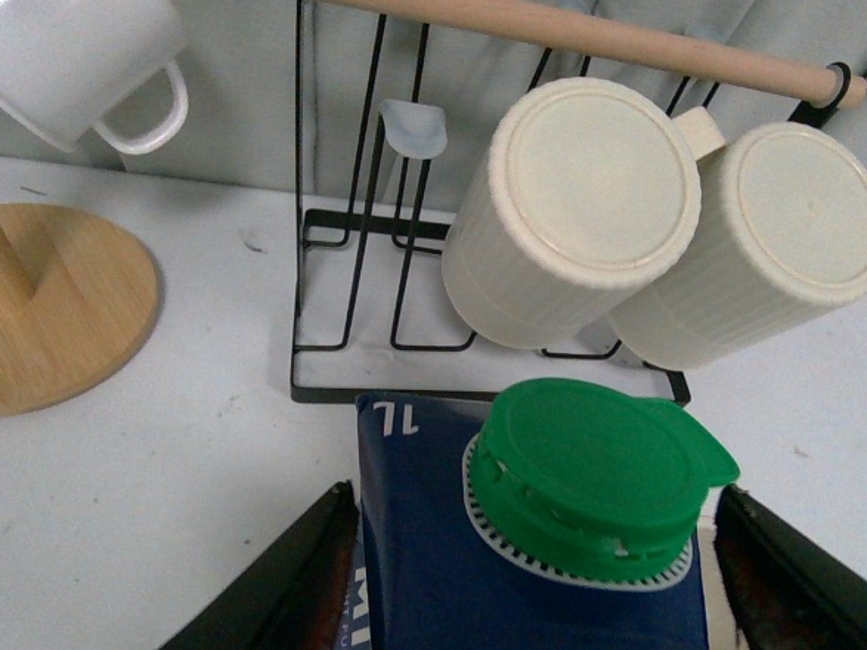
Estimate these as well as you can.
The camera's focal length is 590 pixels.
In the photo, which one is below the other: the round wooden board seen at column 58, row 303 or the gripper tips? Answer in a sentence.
In the photo, the gripper tips are below the round wooden board seen at column 58, row 303.
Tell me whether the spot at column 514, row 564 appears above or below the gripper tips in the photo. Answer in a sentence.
In the photo, the spot at column 514, row 564 is below the gripper tips.
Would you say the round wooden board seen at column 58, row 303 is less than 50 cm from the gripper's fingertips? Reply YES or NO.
YES
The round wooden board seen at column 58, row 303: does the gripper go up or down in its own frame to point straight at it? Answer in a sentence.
To aim directly at the round wooden board seen at column 58, row 303, the end effector must shift, in its own frame, down.
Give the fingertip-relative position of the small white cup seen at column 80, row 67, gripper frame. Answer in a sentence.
Move the gripper 14.2 cm left, 5.7 cm up and 14.6 cm forward.
